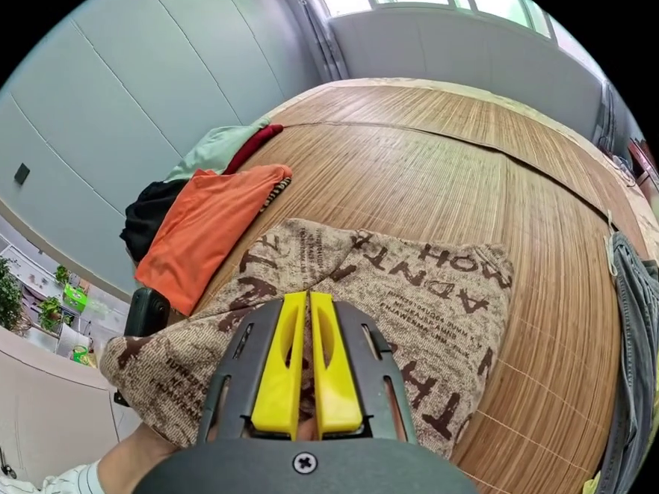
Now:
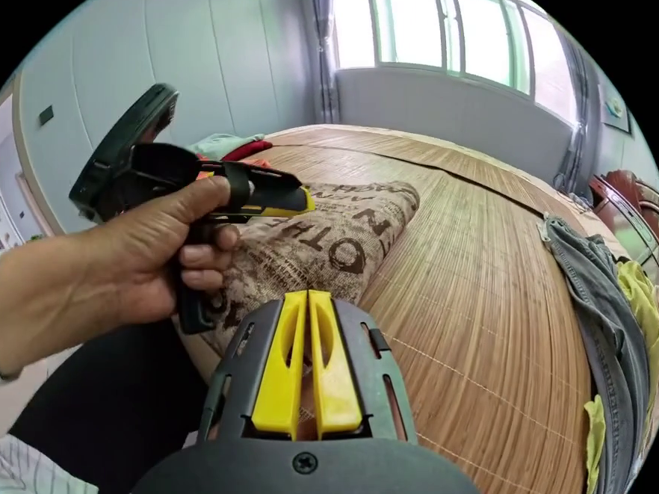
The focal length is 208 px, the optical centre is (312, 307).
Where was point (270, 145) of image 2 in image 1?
[281, 127]
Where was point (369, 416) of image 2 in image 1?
on the gripper
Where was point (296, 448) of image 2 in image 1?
on the gripper
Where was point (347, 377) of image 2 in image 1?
moved
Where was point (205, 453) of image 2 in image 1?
on the gripper
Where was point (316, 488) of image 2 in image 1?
on the gripper
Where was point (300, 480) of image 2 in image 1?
on the gripper
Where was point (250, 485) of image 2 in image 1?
on the gripper
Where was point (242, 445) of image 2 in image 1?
on the gripper
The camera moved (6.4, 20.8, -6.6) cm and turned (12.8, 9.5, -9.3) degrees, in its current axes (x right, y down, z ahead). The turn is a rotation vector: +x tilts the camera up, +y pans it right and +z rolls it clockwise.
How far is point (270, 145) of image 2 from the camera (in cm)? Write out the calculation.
Match in image 1: (281, 127)
Lens distortion: too large to triangulate
Depth by eye ≈ 78.4 cm
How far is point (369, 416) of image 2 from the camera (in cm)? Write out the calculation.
Match in image 1: it moves with the camera, so can't triangulate
Depth by eye ≈ 6.3 cm
